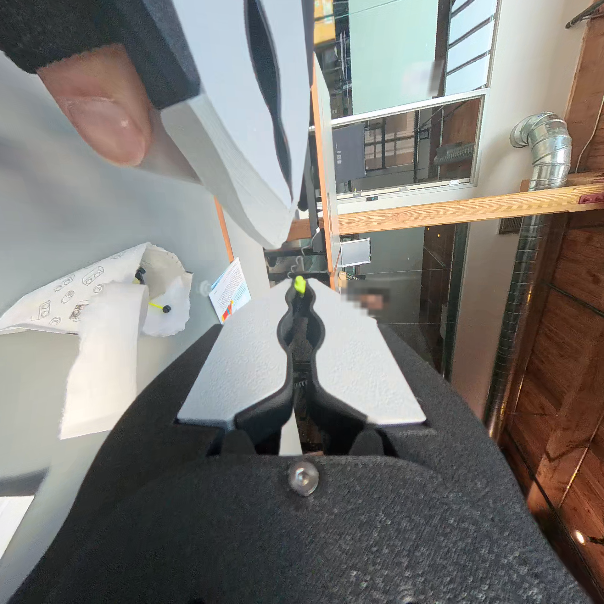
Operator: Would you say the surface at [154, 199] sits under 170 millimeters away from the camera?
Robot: nope
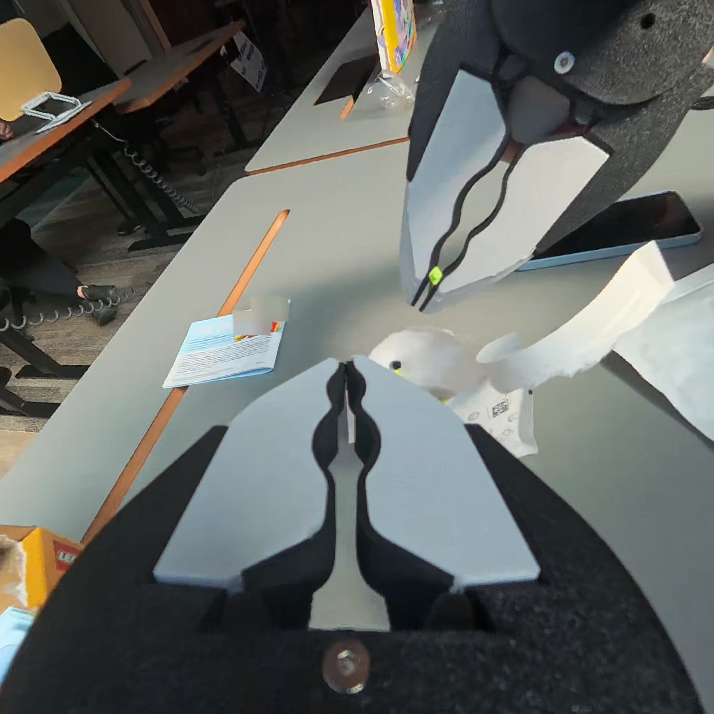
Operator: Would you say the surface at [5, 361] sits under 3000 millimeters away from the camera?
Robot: yep
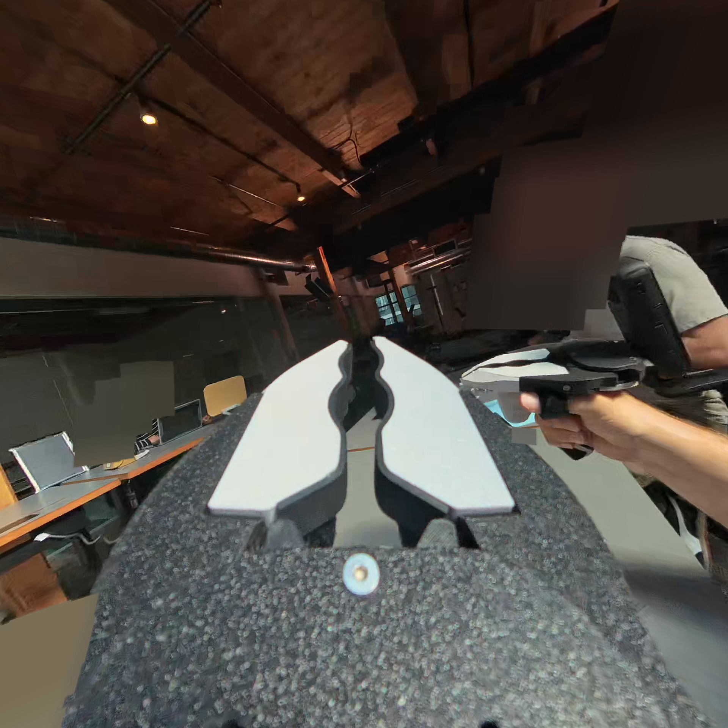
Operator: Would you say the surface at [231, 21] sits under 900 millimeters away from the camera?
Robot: nope
